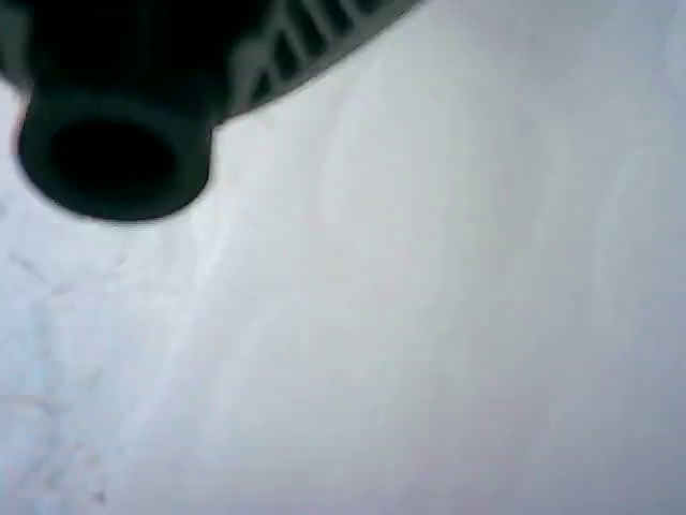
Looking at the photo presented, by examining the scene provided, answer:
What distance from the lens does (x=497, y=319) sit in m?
0.255

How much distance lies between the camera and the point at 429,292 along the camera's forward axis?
0.253 meters

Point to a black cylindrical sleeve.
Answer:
(113,162)

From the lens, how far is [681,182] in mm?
239

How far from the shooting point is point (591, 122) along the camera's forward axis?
0.769ft
